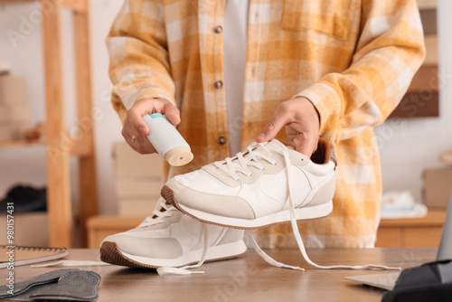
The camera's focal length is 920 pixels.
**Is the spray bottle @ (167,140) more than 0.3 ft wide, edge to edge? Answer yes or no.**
No

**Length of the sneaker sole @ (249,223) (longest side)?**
0.9 ft

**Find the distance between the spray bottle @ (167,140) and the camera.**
5.1 ft

